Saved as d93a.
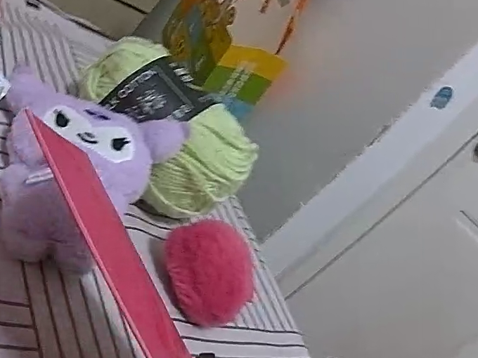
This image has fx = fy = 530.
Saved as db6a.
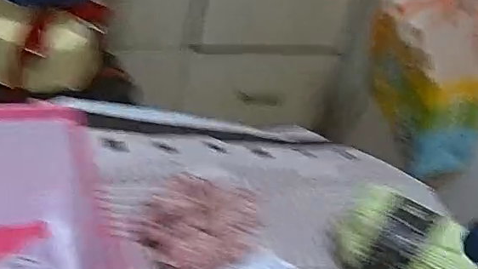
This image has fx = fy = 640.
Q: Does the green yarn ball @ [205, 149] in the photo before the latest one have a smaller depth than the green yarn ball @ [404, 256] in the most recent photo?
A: yep
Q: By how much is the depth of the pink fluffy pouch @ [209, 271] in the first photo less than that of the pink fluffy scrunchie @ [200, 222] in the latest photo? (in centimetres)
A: 22.0 centimetres
